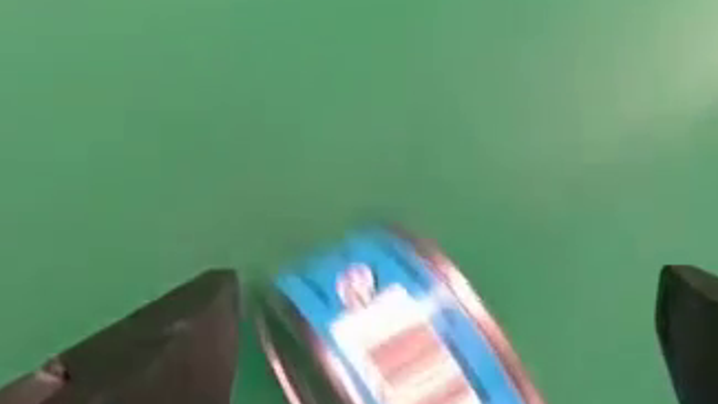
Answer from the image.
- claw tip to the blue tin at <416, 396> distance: 33 millimetres
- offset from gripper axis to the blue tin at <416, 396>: left 2 millimetres, then down 29 millimetres
